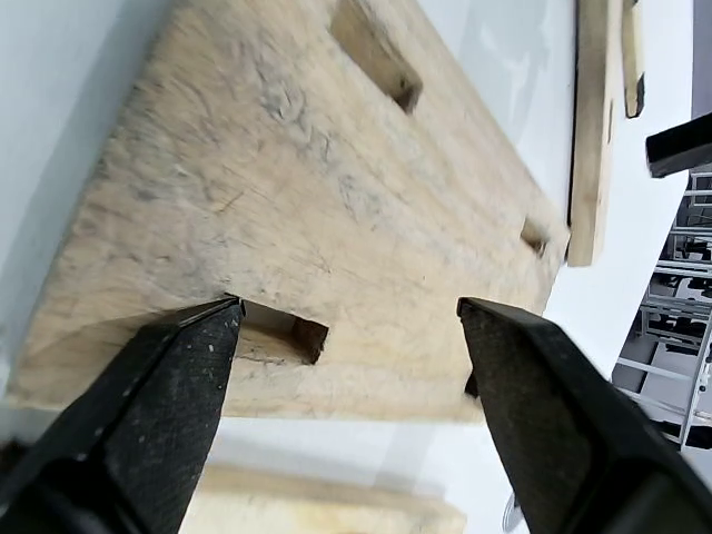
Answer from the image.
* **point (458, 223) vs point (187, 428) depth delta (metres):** 0.07
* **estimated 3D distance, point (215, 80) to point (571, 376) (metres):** 0.09
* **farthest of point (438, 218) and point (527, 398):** point (438, 218)
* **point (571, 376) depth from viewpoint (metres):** 0.06
